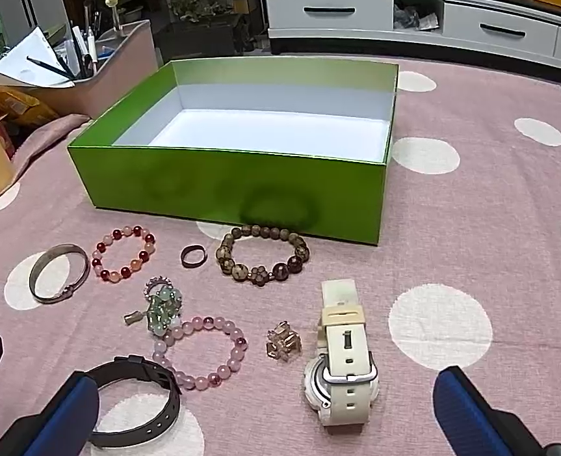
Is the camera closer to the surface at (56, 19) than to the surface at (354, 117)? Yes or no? No.
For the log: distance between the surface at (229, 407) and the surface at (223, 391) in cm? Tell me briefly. ~1.2 cm
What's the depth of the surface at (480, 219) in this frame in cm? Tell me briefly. Around 31.3 cm.
